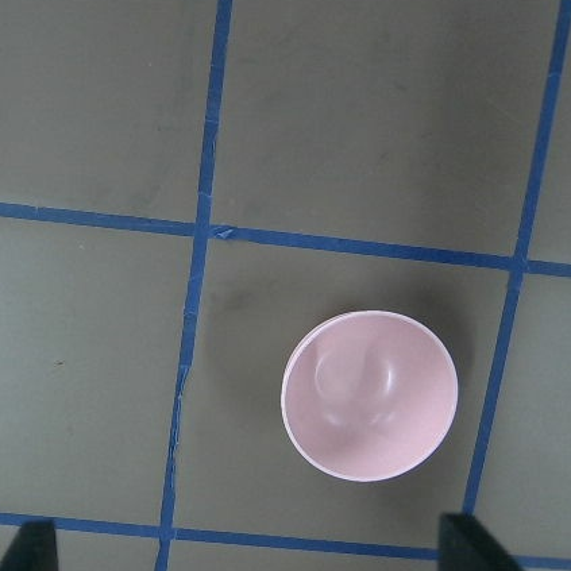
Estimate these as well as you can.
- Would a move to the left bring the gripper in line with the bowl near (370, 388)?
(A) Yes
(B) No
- B
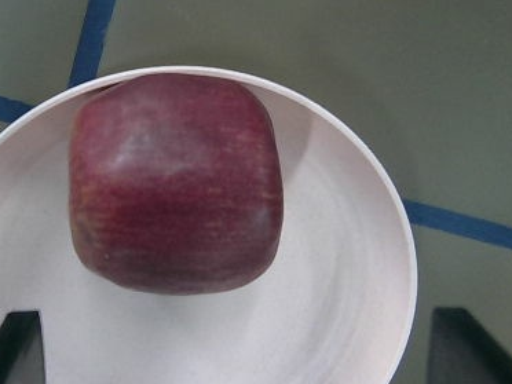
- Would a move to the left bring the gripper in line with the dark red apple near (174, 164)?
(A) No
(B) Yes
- B
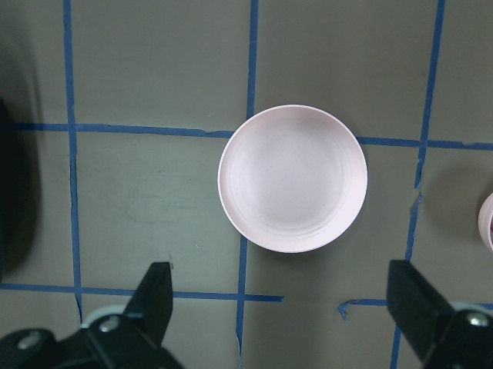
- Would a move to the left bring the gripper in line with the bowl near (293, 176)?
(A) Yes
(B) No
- B
